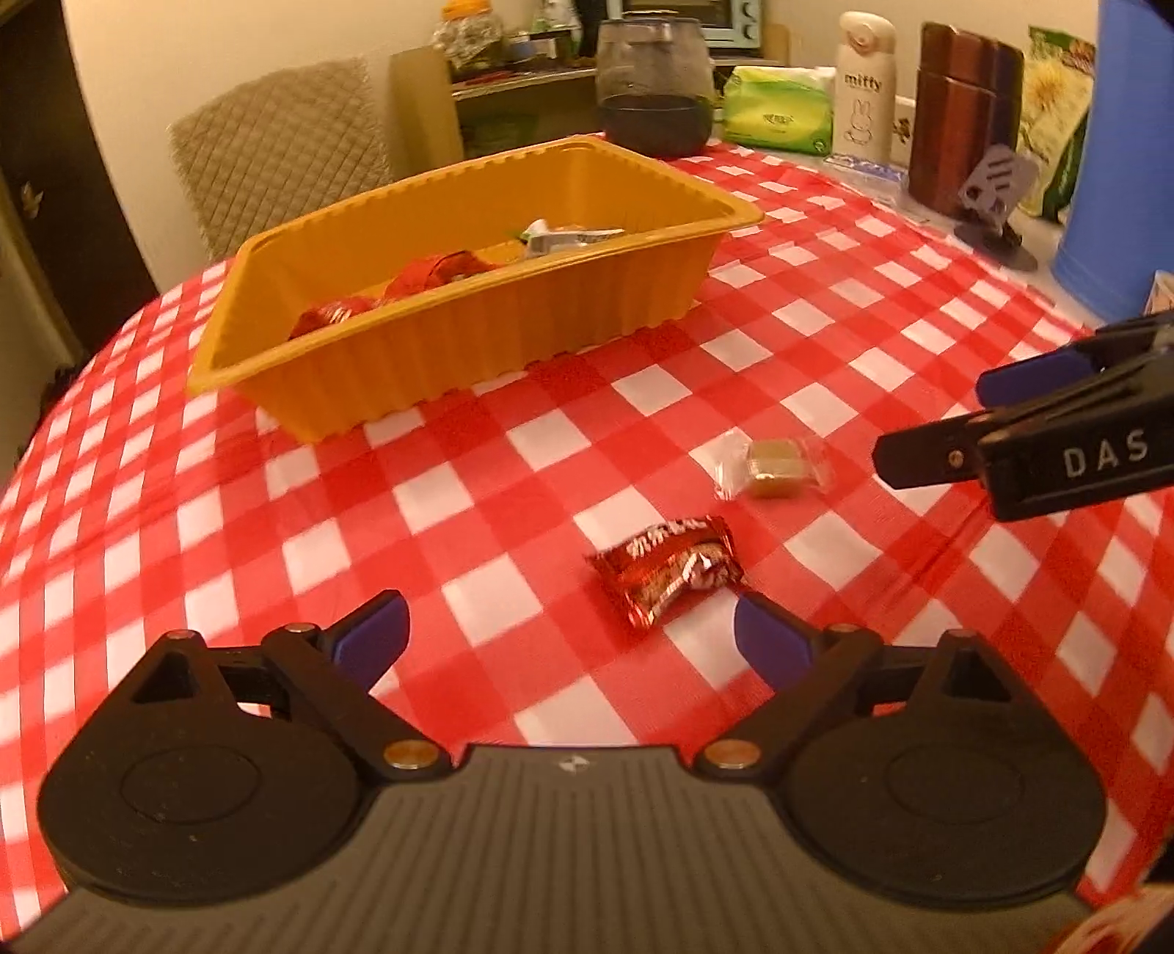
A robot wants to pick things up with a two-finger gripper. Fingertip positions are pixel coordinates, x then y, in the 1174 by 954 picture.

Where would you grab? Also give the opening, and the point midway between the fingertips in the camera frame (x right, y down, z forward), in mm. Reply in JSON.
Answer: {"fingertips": [[768, 433], [795, 514]], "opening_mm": 44, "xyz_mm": [83, 3, 207]}

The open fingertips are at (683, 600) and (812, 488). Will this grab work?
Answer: No

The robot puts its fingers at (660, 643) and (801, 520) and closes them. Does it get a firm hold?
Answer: No

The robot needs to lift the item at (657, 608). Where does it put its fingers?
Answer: [[634, 517], [720, 625]]

